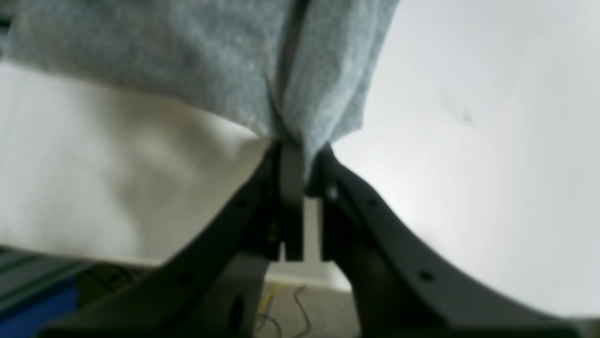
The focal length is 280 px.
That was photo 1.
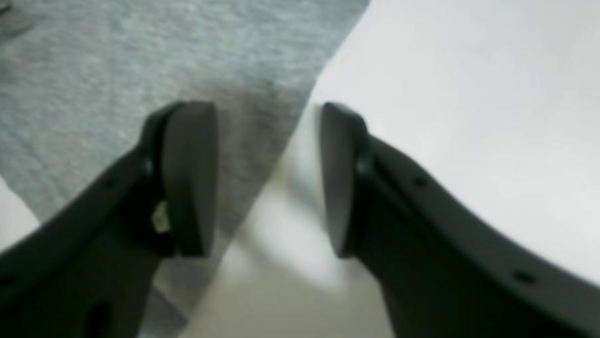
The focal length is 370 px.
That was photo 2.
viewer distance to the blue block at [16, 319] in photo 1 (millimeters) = 282
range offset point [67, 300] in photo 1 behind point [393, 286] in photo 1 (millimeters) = 261
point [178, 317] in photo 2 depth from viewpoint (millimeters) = 158
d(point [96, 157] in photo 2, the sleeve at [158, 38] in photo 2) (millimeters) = 62
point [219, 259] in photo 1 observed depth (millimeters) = 63
